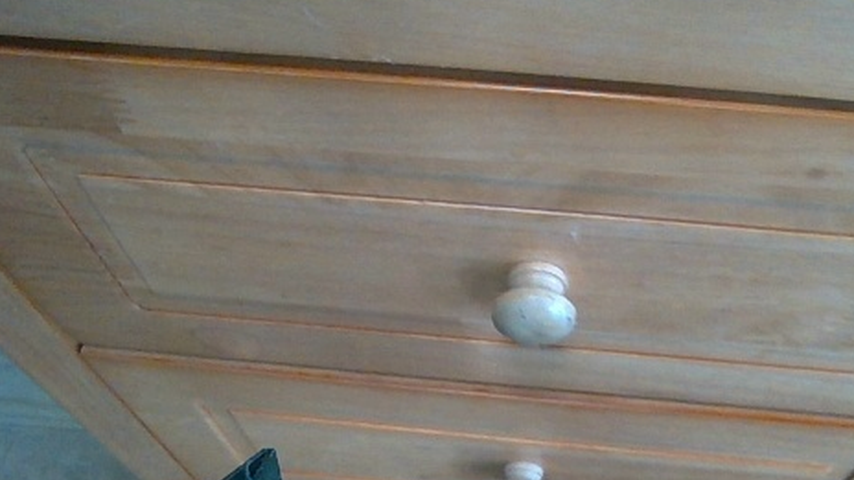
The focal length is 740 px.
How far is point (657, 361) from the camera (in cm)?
25.9
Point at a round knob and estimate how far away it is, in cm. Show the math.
Location: (534, 313)
Opposite edges: (533, 263), (533, 344)
Size in pixels = 344 - 263 = 81 px
Actual size ≈ 2.4 cm
Distance from the camera = focal length × actual size / size in pixels = 740 × 2.4 / 81 = 21.9 cm
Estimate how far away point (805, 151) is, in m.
0.175
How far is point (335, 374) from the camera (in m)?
0.296
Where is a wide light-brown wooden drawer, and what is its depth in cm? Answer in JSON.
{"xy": [628, 462], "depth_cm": 33.4}
